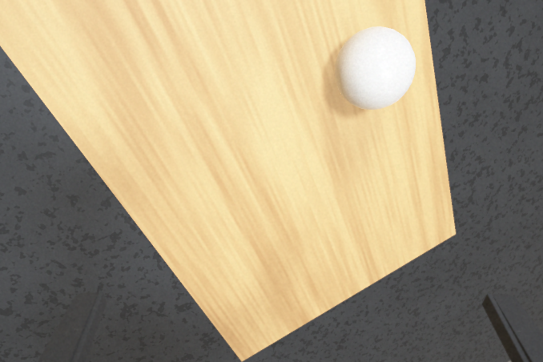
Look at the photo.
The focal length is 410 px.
Say whether the arm needs to shift left or right to align with the ball seen at (375, 68). -> right
Say whether the arm needs to shift left or right to align with the spot at pixel (95, 21). -> left
Say whether the arm needs to shift left or right to align with the spot at pixel (146, 312). -> left
how far is the ball seen at (375, 68) in front of gripper along the direction its pointing
(in mm) No need to be exact. Leave out the unit. -> 129
how far is the spot at pixel (284, 136) away from the gripper tips
(in mm) No need to be exact. Leave out the unit. -> 150
